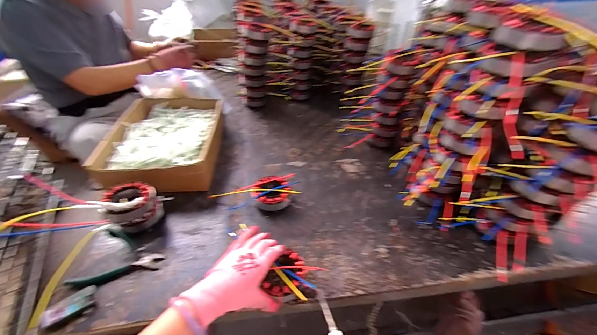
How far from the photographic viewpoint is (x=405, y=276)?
46.4 cm

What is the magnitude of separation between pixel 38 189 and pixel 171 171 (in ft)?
3.191

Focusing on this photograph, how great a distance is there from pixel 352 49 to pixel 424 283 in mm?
703

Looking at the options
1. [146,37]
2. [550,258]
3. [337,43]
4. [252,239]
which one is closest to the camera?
[252,239]

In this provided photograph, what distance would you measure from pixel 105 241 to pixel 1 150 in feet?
2.928

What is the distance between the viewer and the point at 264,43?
2.602 feet

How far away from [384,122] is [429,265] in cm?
39.7

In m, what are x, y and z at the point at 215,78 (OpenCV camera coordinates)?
(-0.361, -0.387, 1.099)

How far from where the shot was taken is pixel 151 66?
0.800m

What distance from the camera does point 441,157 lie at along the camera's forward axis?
51.9cm

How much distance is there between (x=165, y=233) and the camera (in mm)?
547

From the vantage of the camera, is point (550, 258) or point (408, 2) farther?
point (408, 2)

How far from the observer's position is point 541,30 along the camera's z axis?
357 millimetres

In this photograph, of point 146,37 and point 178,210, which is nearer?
point 178,210

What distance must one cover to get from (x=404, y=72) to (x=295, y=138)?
1.144ft

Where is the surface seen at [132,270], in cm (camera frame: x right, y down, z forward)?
(-30.3, 18.9, 46.2)

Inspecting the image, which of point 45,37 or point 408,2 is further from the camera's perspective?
point 408,2

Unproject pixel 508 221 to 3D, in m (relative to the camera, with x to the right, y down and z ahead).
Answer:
(0.400, 0.102, 0.481)

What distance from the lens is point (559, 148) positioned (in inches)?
15.69

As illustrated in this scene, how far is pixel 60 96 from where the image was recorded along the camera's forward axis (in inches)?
36.41

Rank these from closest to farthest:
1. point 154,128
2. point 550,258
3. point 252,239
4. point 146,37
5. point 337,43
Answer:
point 252,239
point 550,258
point 154,128
point 337,43
point 146,37

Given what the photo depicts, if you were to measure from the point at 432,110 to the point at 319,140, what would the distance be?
313 millimetres

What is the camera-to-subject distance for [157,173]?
0.543 m
